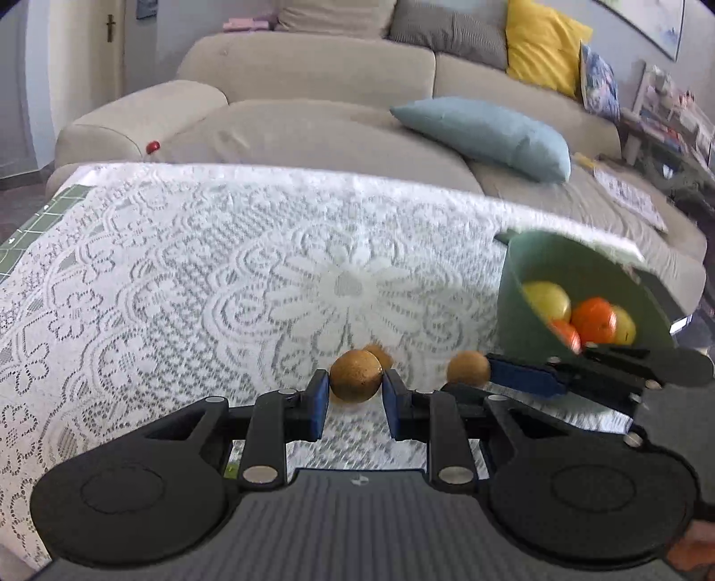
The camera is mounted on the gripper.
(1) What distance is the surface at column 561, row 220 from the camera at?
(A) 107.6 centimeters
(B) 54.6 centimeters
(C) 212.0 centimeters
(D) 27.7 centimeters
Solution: (B) 54.6 centimeters
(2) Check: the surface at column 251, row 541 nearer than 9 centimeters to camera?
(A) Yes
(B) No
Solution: (A) Yes
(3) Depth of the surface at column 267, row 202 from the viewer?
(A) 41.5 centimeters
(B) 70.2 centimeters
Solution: (A) 41.5 centimeters
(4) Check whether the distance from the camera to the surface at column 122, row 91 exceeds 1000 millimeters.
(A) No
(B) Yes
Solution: (B) Yes
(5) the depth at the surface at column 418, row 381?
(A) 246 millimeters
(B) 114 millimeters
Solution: (A) 246 millimeters
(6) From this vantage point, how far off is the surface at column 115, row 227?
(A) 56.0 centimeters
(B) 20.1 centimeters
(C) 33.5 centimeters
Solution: (C) 33.5 centimeters
